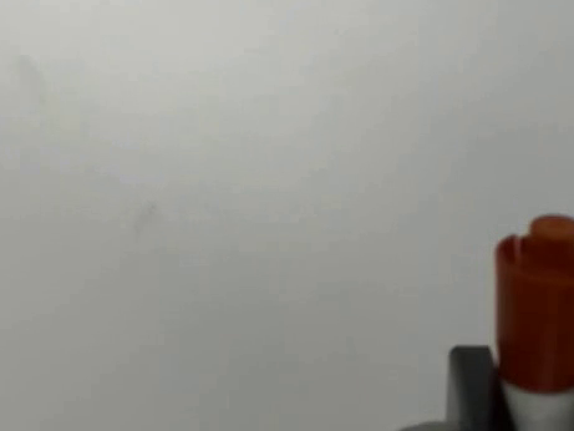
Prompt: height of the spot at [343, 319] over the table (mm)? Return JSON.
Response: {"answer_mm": 0}

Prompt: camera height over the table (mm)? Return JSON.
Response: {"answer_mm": 223}

